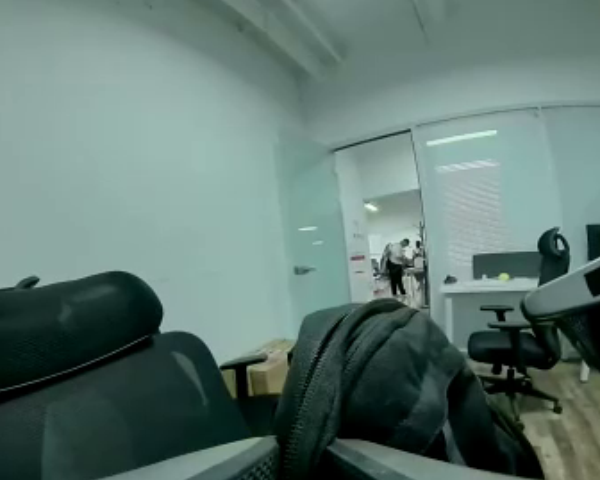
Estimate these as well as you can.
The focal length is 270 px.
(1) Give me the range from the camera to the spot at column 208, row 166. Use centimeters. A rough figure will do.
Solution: 203 centimeters
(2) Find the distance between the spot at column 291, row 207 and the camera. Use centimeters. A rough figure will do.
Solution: 285 centimeters
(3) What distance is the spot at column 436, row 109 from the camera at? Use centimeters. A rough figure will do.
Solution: 290 centimeters
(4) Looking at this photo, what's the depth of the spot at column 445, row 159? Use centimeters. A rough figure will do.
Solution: 282 centimeters
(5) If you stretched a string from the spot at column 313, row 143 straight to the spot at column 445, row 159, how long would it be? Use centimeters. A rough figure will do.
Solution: 151 centimeters
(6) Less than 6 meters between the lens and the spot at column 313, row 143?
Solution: yep
